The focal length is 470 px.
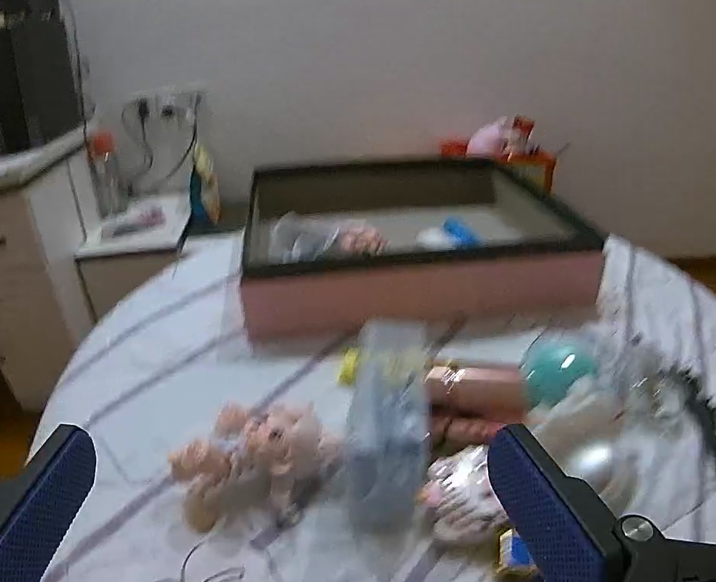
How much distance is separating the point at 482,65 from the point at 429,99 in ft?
0.720

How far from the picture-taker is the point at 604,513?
0.073m

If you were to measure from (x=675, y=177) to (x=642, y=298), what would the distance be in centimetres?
183.3

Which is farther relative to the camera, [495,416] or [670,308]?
[670,308]

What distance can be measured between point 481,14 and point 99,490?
62.25 inches

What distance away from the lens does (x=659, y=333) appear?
1.039 ft

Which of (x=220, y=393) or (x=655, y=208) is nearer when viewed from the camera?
(x=220, y=393)

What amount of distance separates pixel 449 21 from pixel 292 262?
4.415ft

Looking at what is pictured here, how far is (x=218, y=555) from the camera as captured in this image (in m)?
0.178

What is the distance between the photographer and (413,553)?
0.183 metres

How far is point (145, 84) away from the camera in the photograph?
125.9 centimetres

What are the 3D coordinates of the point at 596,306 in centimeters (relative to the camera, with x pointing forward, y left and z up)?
(35.7, -19.8, -1.2)

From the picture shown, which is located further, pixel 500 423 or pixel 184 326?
pixel 184 326

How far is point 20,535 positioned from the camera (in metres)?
0.060

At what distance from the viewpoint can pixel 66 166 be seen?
1.070 m

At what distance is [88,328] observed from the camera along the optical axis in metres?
1.169

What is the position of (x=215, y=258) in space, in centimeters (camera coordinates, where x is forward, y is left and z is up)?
(43.6, 13.4, 3.1)
